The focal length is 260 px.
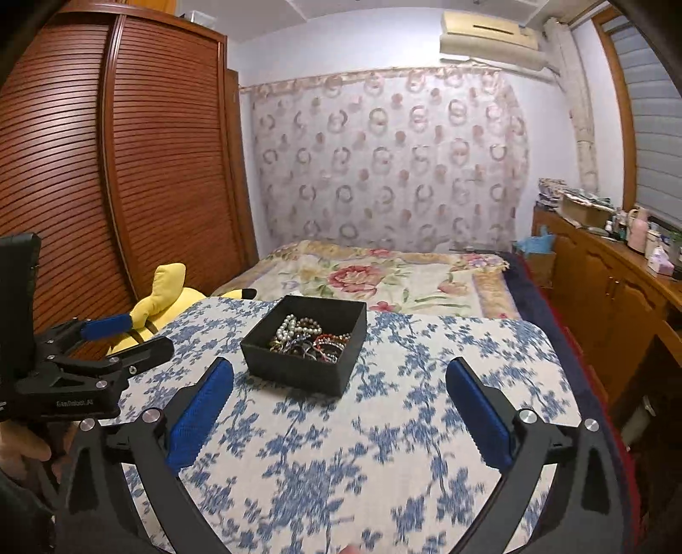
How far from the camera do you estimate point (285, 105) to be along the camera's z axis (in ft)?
5.96

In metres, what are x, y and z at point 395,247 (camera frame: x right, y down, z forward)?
(0.468, -0.335, 2.167)

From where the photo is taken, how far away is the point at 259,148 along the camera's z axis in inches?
80.22

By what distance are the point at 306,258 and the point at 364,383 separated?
3.796 feet

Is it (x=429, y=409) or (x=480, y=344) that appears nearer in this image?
(x=429, y=409)

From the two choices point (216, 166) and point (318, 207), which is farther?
point (318, 207)

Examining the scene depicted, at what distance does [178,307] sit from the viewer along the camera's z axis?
0.66 meters

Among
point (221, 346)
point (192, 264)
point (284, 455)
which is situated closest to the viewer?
point (284, 455)

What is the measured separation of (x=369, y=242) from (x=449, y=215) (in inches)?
28.05

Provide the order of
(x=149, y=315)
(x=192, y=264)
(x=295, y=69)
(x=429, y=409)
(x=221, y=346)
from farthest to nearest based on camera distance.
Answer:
(x=295, y=69), (x=192, y=264), (x=149, y=315), (x=221, y=346), (x=429, y=409)

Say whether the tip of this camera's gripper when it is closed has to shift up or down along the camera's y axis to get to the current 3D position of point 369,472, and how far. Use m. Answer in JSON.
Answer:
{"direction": "down", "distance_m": 0.134}

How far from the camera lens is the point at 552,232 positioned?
4.579 feet

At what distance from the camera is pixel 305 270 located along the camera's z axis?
1312 millimetres

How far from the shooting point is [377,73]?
1545mm

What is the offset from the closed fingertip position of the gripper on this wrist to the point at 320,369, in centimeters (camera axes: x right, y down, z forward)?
(-2.2, 5.0, 14.0)

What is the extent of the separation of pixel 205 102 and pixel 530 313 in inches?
68.15

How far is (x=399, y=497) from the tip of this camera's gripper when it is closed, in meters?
0.16

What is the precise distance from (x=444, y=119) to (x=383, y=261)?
1304mm

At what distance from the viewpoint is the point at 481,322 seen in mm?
380

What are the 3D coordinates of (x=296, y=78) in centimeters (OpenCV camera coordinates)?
(-36.7, -177.8, 168.5)

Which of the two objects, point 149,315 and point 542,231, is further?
point 542,231

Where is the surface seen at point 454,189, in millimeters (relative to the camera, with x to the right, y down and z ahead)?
(899, -769, 1818)

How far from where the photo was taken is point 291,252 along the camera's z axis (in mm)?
1452

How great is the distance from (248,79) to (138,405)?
104.06 inches

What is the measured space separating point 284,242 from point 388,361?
2210mm

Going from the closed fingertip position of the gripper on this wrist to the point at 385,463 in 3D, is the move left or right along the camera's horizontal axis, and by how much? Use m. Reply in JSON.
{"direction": "right", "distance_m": 0.042}

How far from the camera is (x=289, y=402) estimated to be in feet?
0.93
